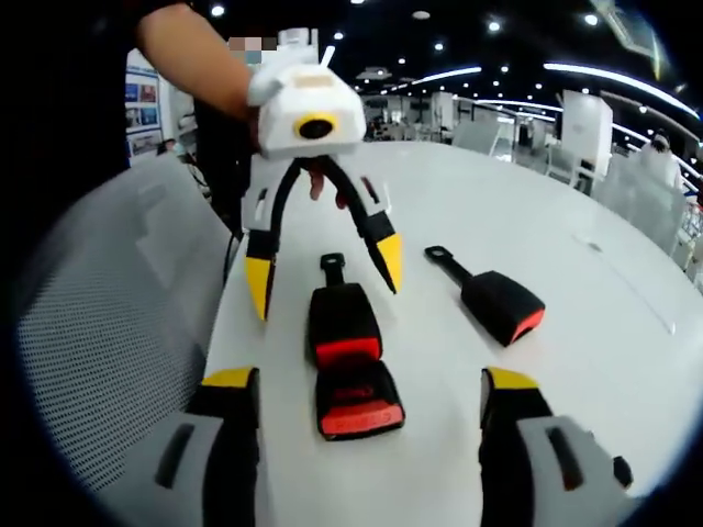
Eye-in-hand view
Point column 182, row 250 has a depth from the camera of 21.7 centimeters.
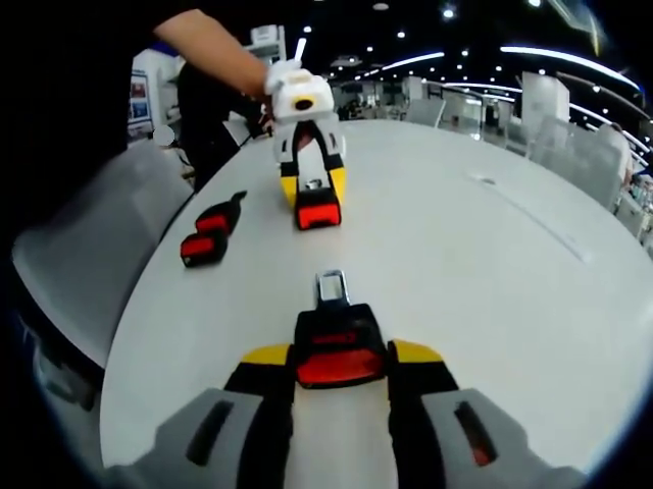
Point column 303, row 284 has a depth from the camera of 17.8 centimeters.
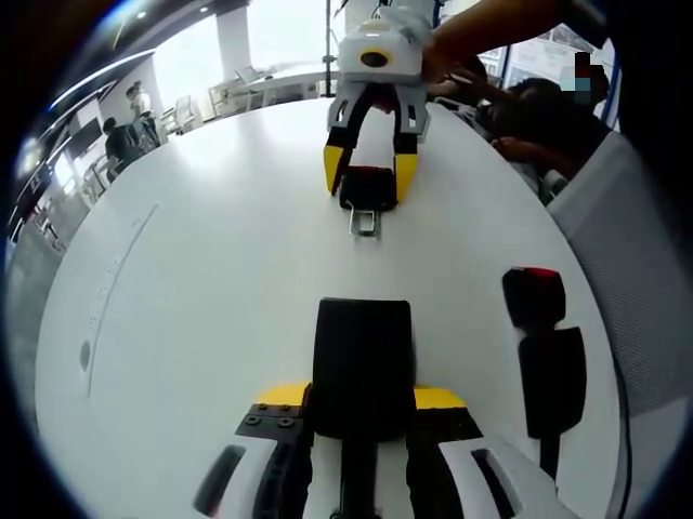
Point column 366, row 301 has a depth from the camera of 11.2 centimeters.
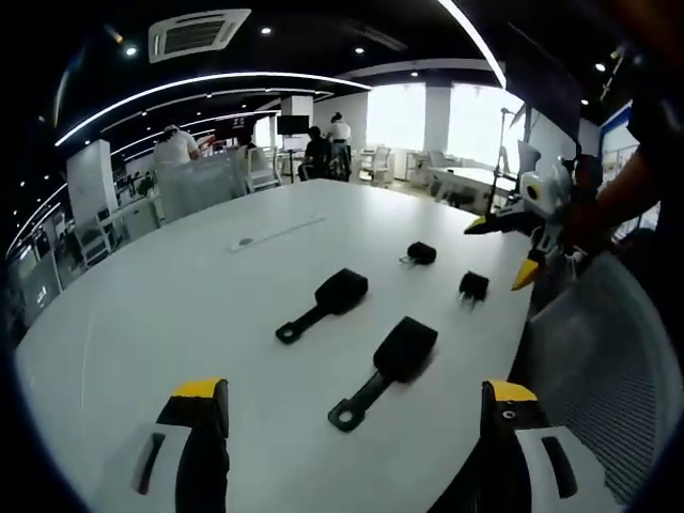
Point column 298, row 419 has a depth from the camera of 18.9 centimeters.
